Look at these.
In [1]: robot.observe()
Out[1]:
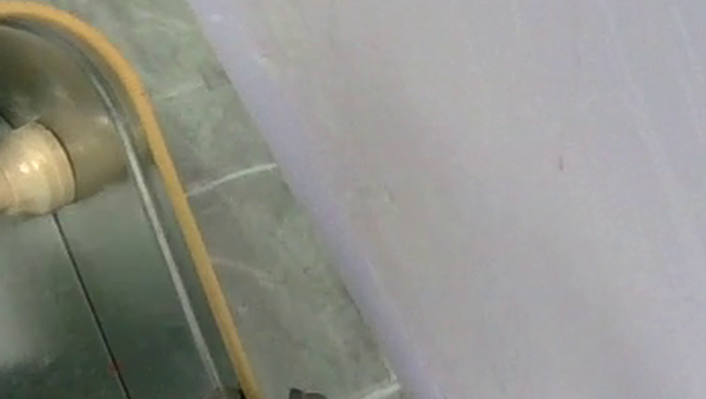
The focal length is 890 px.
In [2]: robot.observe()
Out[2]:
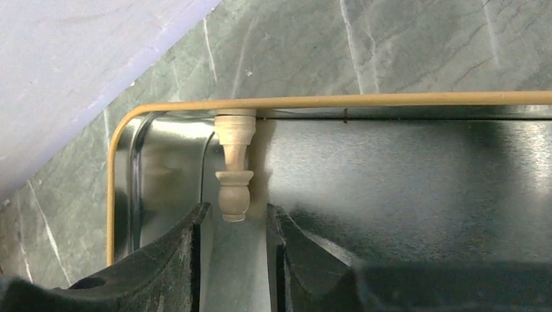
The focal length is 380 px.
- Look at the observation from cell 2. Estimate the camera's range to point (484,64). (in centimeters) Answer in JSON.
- {"value_cm": 12.9}
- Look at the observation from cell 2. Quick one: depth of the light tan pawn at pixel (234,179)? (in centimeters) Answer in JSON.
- {"value_cm": 15.0}
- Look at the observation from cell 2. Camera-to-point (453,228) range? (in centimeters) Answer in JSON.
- {"value_cm": 12.9}
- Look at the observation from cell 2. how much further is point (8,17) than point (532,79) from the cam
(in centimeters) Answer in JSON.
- {"value_cm": 2.7}
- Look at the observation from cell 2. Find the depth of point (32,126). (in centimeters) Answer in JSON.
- {"value_cm": 21.6}
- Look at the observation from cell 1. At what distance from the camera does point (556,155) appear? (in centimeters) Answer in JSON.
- {"value_cm": 18.3}
